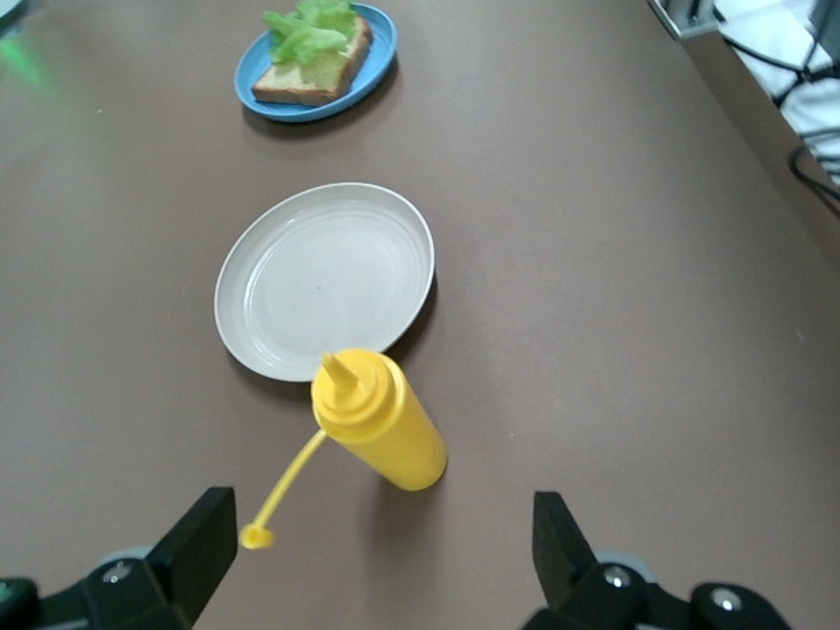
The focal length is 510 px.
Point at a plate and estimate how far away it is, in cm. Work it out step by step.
Position in the image: (331, 272)
Opposite edges: (216, 322), (431, 235)
Span in pixels = sqrt((431 - 216)^2 + (322 - 235)^2) = 232 px
Real span: about 19.8 cm
Depth = focal length * real span / span in pixels = 510 * 19.8 / 232 = 43.5 cm
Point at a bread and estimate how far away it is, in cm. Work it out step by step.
Position in the image: (319, 82)
Opposite edges: (269, 101), (370, 44)
Span in pixels = sqrt((370 - 269)^2 + (101 - 44)^2) = 116 px
Real span: about 13.2 cm
Depth = focal length * real span / span in pixels = 510 * 13.2 / 116 = 58.0 cm
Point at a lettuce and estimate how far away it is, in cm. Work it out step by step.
Position in the image: (322, 25)
Opposite edges: (272, 39), (353, 21)
Span in pixels = sqrt((353 - 272)^2 + (39 - 21)^2) = 83 px
Real span: about 9.7 cm
Depth = focal length * real span / span in pixels = 510 * 9.7 / 83 = 59.6 cm
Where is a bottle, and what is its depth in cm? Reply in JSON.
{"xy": [365, 406], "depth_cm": 23.5}
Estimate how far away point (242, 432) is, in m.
0.413
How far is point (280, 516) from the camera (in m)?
0.374
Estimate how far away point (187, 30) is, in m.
0.712
